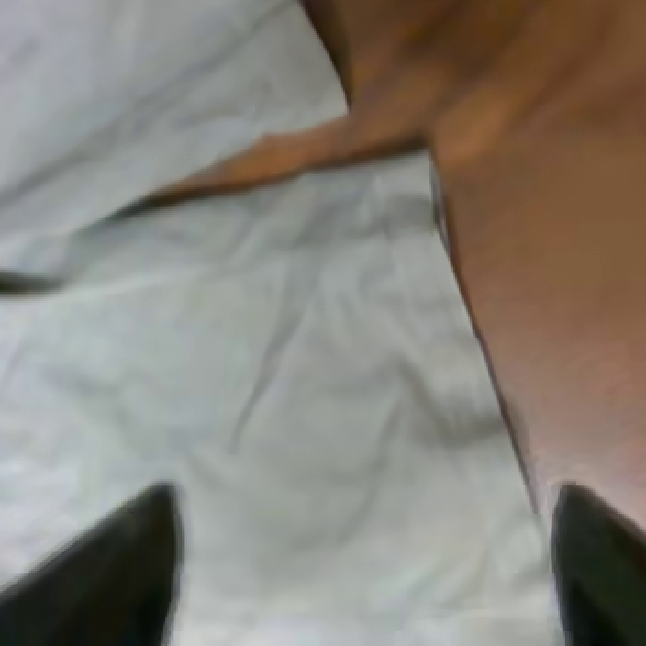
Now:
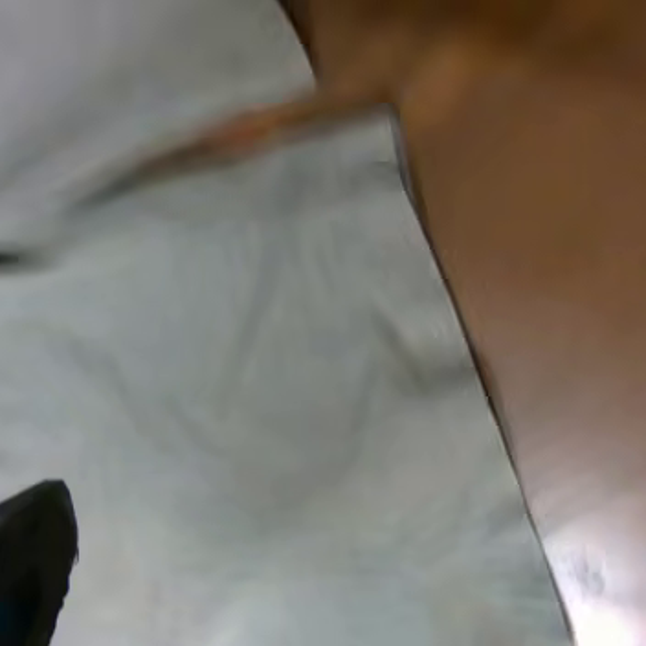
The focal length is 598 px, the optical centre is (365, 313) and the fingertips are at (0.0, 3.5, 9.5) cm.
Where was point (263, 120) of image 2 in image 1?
[291, 149]
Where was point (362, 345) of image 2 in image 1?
[385, 391]
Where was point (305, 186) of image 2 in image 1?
[333, 218]
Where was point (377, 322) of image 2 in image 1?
[402, 366]
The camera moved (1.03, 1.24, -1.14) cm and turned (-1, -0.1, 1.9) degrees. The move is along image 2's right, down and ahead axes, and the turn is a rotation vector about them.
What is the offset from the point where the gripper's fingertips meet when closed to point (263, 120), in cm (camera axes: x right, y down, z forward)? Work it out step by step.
In image 1: (291, 149)
Lens distortion: small
Without the rotation = (291, 149) rotated by (1, 0.1, -1.9) degrees = (286, 140)
Parallax in x = 286 - 263 = 23 px
Pixels from centre = 286 - 365 = -79 px
Depth = (focal length * move right - pixels from centre * move ahead) / parallax = (598 * 1.03 - (-79) * (-1.14)) / 23 = (615.94 - 90.06) / 23 = 525.88 / 23 = 22.9 cm
Right of the camera = (x - centre x) * depth / focal length = (263 - 365) * 22.9 / 598 = -3.9 cm
Down from the camera = (y - centre y) * depth / focal length = (120 - 313) * 22.9 / 598 = -7.4 cm
From the fingertips = (right, down, depth) - fingertips = (-3.9, -7.4, 22.9) - (0.0, 3.5, 9.5) = (-3.9, -10.9, 13.4) cm
Is that point where the fingertips would close? no
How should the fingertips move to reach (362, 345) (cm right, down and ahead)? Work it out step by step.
In image 1: (385, 391)
Lens distortion: small
Without the rotation = (385, 391) rotated by (1, 0.1, -1.9) degrees = (388, 380)
Parallax in y = 380 - 345 = 35 px
Pixels from centre = 380 - 313 = 67 px
Depth = (focal length * move down - pixels from centre * move ahead) / parallax = (598 * 1.24 - 67 * (-1.14)) / 35 = (741.52 - (-76.38)) / 35 = 817.9 / 35 = 23.4 cm
Right of the camera = (x - centre x) * depth / focal length = (362 - 365) * 23.4 / 598 = -0.1 cm
Down from the camera = (y - centre y) * depth / focal length = (345 - 313) * 23.4 / 598 = 1.3 cm
From the fingertips = (right, down, depth) - fingertips = (-0.1, 1.3, 23.4) - (0.0, 3.5, 9.5) = (-0.1, -2.2, 13.9) cm
Is that point where the fingertips would close? no
